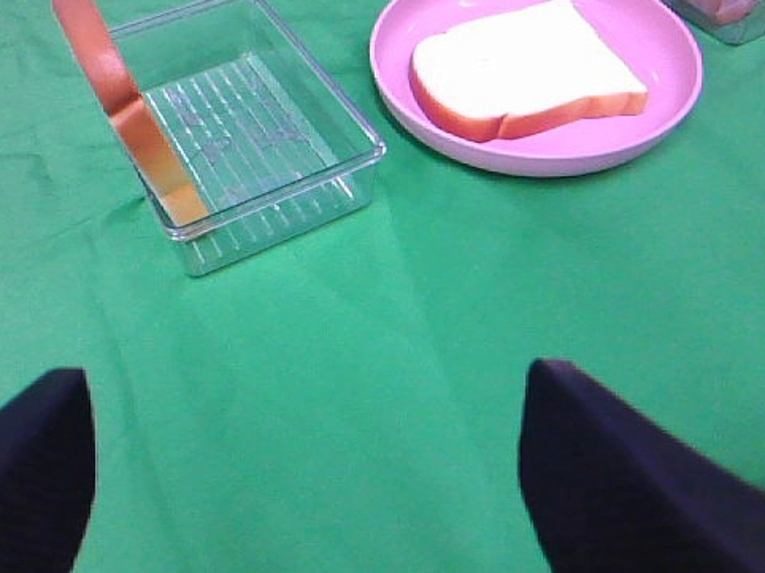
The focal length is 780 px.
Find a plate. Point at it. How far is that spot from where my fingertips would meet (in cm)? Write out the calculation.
Where the fingertips would meet: at (302, 419), depth ≈ 12.1 cm
Plate: at (632, 21), depth ≈ 54.8 cm
Ahead = object depth − fingertip depth = 54.8 − 12.1 = 42.7 cm
Right of the fingertips ≈ 22.9 cm
Down from the fingertips ≈ -16.5 cm
Total distance = √(ahead² + right² + down²) = √(42.7² + 22.9² + (-16.5)²) = 51.2 cm
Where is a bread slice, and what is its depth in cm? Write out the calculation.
Pixel: (526, 72)
Edge pixels: (414, 92), (613, 53)
Size in pixels = √((613 − 414)² + (92 − 53)²) = 203 px
True size ≈ 13.2 cm
Depth = focal length × true size ÷ size in pixels = 780 × 13.2 ÷ 203 = 50.7 cm
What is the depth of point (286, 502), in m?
0.36
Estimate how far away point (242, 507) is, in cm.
35.8
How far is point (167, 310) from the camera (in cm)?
43.1
